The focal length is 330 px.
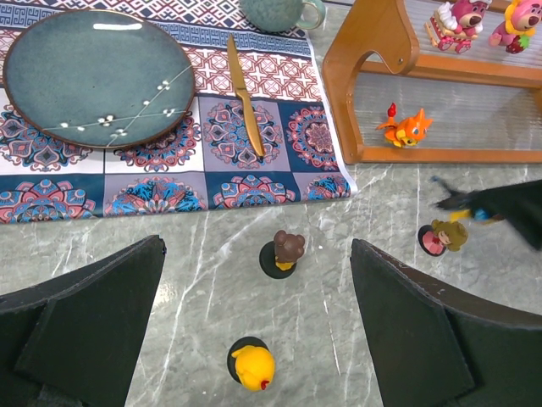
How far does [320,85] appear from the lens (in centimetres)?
52.6

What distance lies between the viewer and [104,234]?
1.181 ft

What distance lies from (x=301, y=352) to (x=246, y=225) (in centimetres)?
15.8

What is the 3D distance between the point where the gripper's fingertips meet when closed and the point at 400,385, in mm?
79

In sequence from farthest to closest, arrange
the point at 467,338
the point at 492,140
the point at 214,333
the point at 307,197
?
1. the point at 492,140
2. the point at 307,197
3. the point at 214,333
4. the point at 467,338

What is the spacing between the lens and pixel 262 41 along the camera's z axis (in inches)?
20.77

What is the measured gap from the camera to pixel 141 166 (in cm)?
39.7

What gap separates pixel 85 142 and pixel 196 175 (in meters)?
0.130

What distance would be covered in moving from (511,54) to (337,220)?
31.4 centimetres

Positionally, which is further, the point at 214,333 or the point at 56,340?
the point at 214,333

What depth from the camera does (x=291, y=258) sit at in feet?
1.174

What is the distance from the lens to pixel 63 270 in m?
0.337

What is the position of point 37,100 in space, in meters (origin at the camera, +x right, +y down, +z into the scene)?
(-0.266, -0.121, 0.376)

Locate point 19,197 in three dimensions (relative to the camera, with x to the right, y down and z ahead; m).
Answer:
(-0.265, -0.009, 0.347)

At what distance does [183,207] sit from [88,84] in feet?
0.651

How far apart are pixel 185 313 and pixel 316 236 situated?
18.4 centimetres

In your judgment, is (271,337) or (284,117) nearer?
(271,337)

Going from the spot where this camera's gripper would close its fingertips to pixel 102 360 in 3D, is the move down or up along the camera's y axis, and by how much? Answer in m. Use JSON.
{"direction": "down", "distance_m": 0.028}

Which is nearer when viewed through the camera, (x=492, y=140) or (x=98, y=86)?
(x=98, y=86)

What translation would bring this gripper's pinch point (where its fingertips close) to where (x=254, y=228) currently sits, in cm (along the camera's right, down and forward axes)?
(-1.3, 1.0, 26.0)

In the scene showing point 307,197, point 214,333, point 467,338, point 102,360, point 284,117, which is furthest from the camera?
point 284,117

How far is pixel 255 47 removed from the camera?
51.9 centimetres

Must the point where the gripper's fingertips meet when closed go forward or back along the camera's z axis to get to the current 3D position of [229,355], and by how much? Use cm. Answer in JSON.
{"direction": "forward", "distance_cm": 19.5}

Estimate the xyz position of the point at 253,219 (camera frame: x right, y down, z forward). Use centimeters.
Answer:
(-2.0, 1.7, 41.4)

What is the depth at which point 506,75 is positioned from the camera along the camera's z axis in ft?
1.318

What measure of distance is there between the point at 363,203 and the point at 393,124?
0.120m

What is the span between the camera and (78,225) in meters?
0.356
